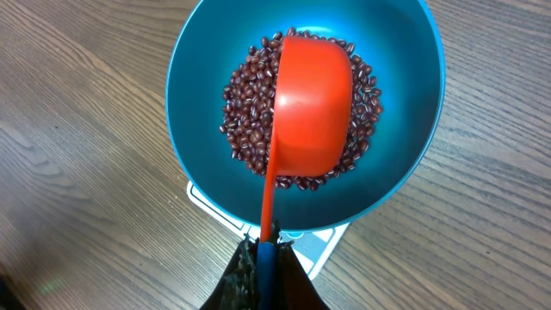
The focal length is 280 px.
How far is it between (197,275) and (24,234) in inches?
11.68

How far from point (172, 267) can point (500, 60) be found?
363 mm

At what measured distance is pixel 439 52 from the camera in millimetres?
132

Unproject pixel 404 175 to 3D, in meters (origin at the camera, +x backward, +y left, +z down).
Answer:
(-0.140, -0.066, 0.011)

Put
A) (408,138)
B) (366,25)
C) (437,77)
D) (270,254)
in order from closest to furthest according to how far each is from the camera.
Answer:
(270,254), (437,77), (408,138), (366,25)

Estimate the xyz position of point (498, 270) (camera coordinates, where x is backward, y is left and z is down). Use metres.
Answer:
(-0.211, -0.172, 0.089)

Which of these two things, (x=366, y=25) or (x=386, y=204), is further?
(x=386, y=204)

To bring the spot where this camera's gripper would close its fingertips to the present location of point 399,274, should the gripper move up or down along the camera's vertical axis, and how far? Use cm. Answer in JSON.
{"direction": "down", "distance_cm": 6.7}

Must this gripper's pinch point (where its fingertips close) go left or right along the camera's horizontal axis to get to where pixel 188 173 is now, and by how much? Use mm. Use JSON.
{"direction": "left", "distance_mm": 56}

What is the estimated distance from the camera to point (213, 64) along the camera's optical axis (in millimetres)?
217

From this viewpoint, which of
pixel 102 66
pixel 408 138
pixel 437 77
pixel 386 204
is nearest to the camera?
pixel 437 77

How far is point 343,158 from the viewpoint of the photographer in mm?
205

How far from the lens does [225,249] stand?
0.951 feet

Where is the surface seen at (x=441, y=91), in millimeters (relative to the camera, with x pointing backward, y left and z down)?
(-132, -80, -29)

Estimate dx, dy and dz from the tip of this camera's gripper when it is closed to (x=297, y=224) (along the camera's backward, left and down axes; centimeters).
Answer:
(-6.9, -1.4, 0.6)

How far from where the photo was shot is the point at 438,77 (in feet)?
0.442

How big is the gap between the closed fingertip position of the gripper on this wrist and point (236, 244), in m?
0.202

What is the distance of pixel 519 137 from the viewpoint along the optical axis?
207mm

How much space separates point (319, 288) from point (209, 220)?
12.9 cm

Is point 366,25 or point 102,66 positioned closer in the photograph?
point 366,25

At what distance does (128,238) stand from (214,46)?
0.843 ft

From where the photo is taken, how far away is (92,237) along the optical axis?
0.355 metres

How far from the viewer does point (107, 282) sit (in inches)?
13.62

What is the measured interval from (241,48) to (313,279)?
0.701 feet

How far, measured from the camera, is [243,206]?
7.21 inches

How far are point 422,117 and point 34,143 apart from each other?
485 mm

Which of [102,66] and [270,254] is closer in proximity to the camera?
[270,254]
